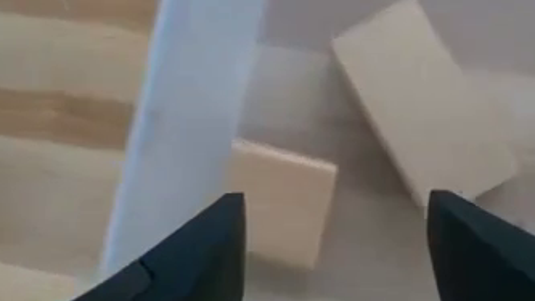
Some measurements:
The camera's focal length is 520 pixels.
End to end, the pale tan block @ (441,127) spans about 0.062 m.
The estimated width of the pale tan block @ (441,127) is 0.032 m.
